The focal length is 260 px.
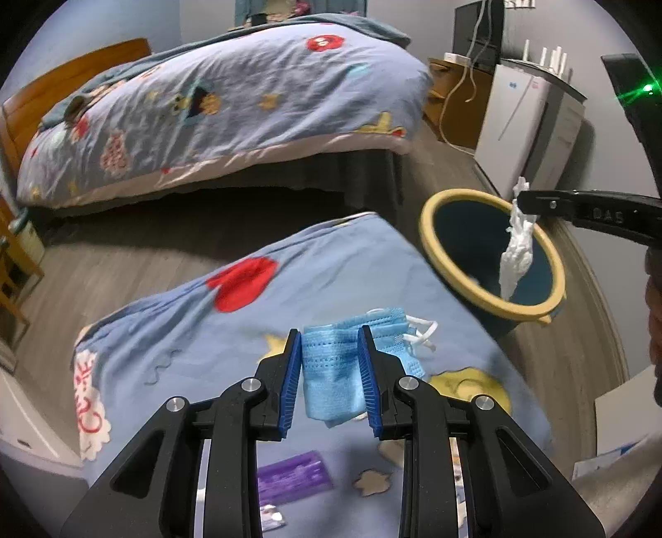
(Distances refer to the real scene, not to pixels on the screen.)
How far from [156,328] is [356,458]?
0.841ft

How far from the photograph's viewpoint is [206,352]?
0.244 meters

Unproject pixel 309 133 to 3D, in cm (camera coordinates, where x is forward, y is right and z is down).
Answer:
(38.8, -3.8, -23.8)

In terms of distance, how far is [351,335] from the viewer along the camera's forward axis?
0.120 metres

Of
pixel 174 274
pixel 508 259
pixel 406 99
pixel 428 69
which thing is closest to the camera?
pixel 508 259

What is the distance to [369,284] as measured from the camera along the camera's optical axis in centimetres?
30.1

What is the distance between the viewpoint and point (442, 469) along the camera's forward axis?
0.039 metres

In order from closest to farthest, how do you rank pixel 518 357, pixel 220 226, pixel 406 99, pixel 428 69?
pixel 406 99 → pixel 428 69 → pixel 518 357 → pixel 220 226

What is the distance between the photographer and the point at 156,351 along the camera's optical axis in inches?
9.19

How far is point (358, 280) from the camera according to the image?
0.305 metres

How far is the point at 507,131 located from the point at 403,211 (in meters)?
0.576

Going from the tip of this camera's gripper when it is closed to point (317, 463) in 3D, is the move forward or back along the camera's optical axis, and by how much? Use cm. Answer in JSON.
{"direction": "forward", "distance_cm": 3.3}

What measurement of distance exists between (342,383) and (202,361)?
0.650ft

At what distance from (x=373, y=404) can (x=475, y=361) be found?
0.223 metres

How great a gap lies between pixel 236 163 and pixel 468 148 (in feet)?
4.406

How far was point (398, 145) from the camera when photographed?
348mm

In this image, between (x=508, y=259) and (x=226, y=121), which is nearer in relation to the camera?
(x=508, y=259)

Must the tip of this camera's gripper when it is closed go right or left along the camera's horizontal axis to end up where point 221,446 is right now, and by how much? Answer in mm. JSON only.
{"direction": "left", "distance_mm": 26}

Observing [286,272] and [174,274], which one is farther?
[174,274]

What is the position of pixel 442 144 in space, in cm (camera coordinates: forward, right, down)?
(120.8, 62.7, -72.8)

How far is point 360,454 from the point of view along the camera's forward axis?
0.186m

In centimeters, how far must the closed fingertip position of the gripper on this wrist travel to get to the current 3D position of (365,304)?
16.0

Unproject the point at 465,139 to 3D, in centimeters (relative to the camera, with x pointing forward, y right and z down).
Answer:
(117.7, 77.7, -77.4)

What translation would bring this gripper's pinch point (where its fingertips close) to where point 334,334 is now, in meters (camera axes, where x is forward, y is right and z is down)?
(-0.013, 0.002, -0.006)

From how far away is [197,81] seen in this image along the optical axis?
0.399 metres

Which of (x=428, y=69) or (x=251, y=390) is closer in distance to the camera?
(x=251, y=390)

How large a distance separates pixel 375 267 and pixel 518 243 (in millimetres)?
184
